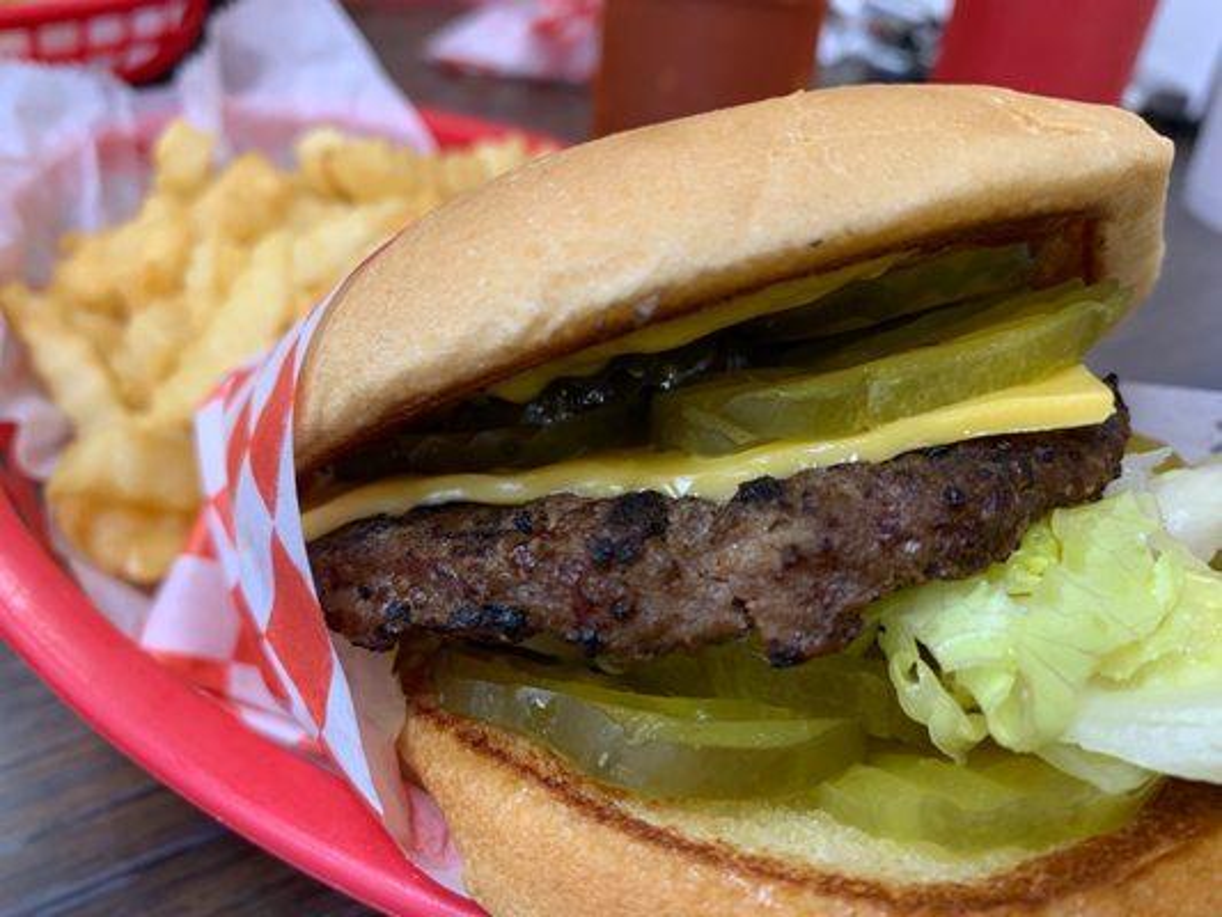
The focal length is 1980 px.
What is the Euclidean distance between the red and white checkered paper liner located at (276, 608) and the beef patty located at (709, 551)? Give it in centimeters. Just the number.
6.7
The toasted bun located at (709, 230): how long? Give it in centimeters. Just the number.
9.9
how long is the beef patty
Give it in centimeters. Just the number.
9.5
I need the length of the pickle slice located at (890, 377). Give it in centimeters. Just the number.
5.8
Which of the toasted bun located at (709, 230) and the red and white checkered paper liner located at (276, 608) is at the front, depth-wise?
toasted bun
